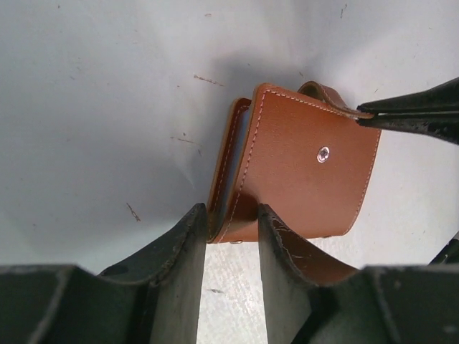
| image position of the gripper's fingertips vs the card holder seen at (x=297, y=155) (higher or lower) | lower |
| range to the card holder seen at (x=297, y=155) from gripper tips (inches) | 1.7 |
